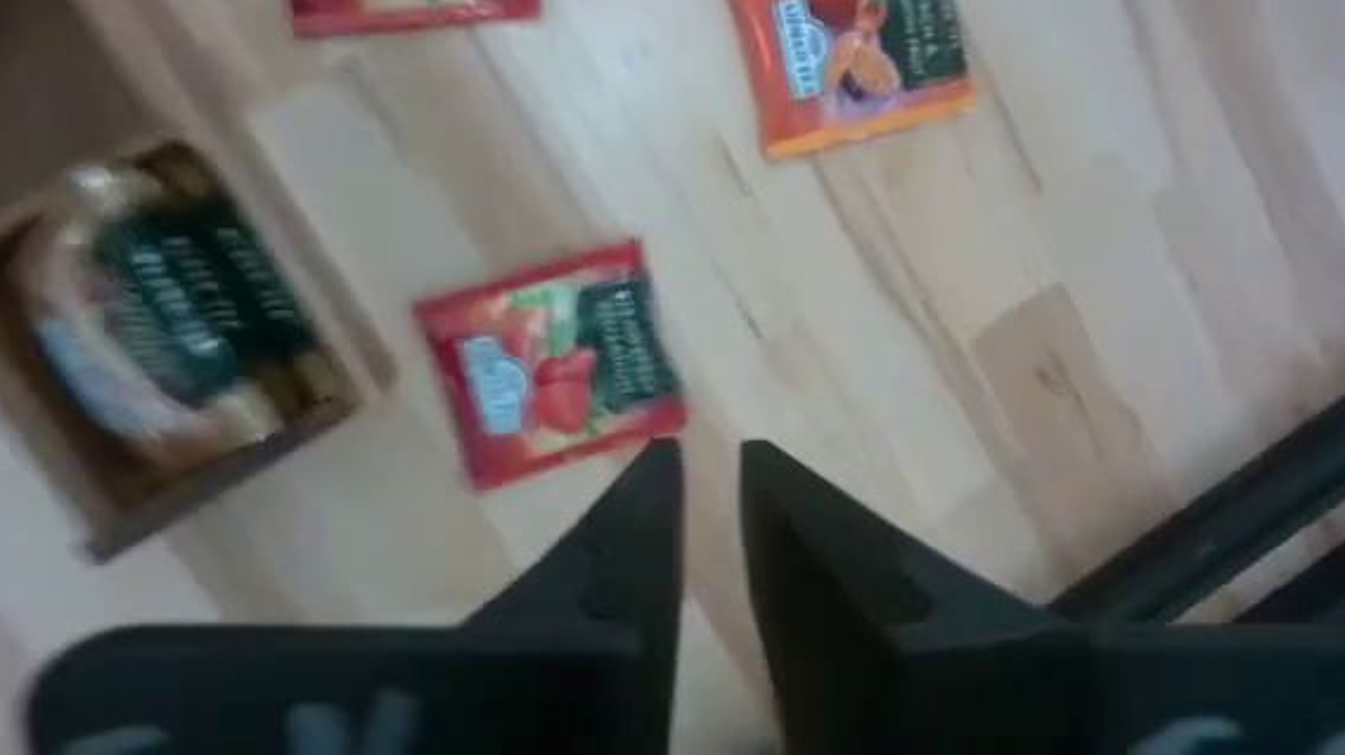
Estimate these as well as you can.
What's the grasp width for the red strawberry sachet seen at (564, 389)?
Options: 0.110 m | 0.069 m
0.069 m
what depth is the red strawberry sachet seen at (564, 389) at
Options: 0.252 m | 0.143 m
0.252 m
